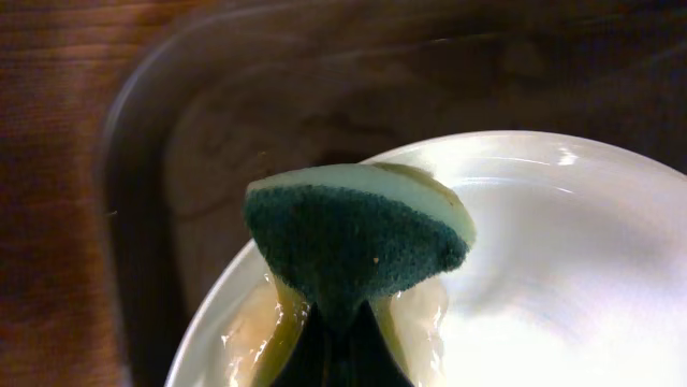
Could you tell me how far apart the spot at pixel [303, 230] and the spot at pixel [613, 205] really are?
Approximately 95 mm.

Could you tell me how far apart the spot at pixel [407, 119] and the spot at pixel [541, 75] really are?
Approximately 48 mm.

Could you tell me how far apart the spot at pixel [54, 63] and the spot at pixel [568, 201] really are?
Approximately 173 mm.

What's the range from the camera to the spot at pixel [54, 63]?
Approximately 116 mm.

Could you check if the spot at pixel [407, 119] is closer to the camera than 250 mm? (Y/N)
Y.

